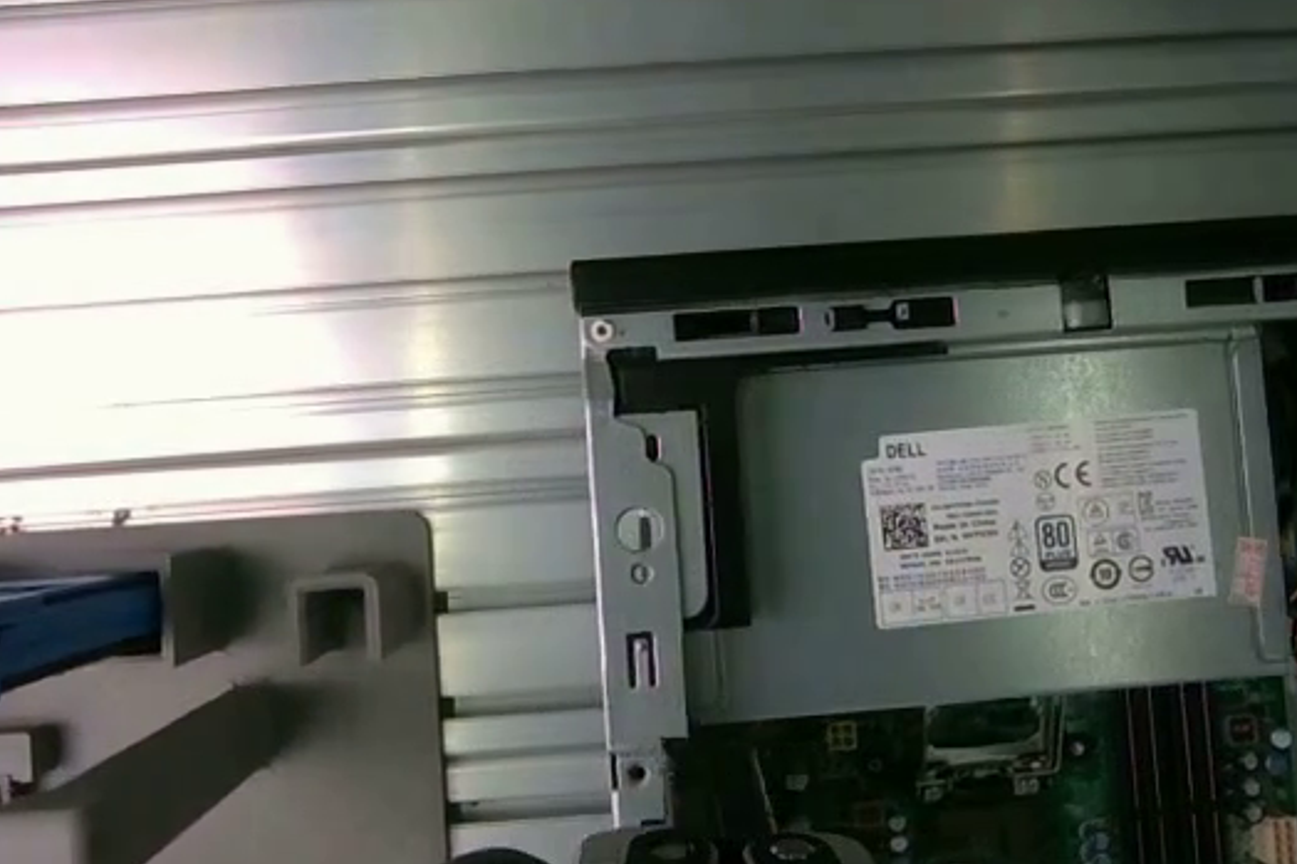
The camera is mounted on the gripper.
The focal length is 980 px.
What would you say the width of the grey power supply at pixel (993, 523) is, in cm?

7.7 cm.

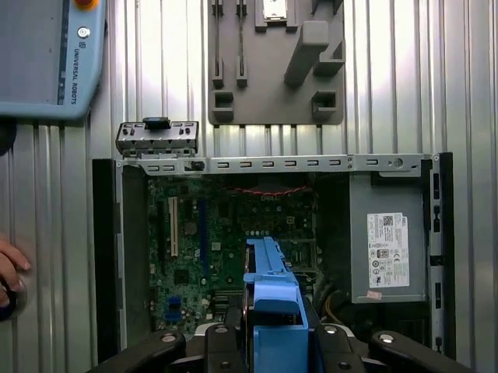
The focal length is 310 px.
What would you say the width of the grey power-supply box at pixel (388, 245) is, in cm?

7.6 cm.

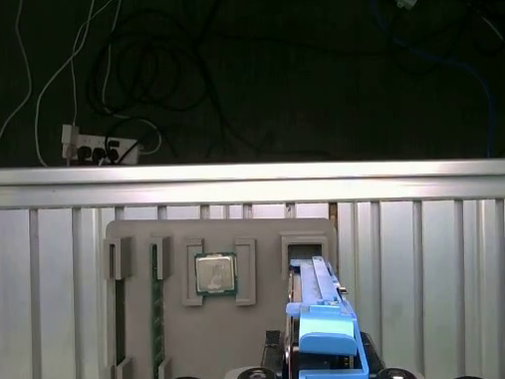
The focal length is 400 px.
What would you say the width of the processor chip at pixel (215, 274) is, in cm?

3.6 cm.

